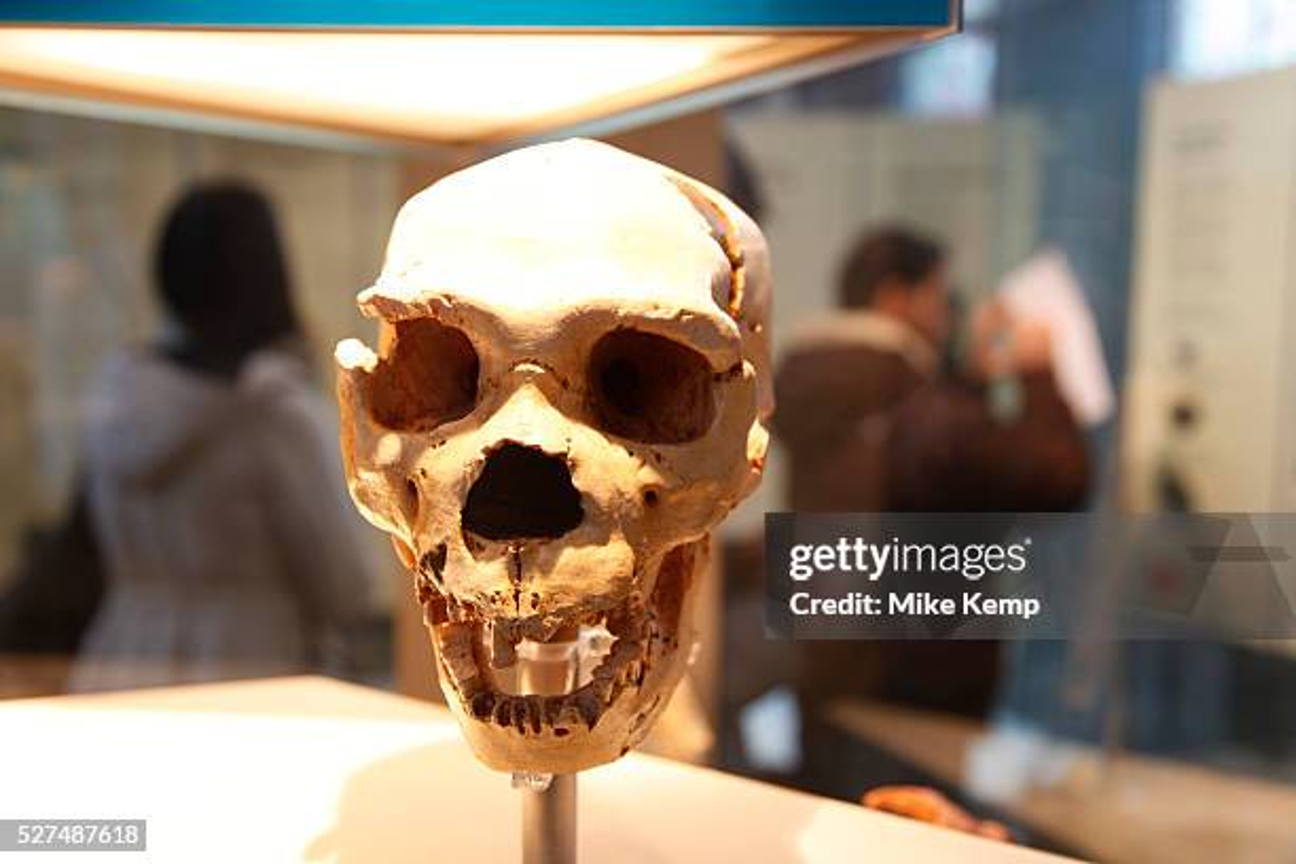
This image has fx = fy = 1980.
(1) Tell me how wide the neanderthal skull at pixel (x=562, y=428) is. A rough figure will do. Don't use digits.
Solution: Fourteen centimetres
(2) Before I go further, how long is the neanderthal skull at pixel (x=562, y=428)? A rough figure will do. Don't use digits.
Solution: Twenty-two centimetres
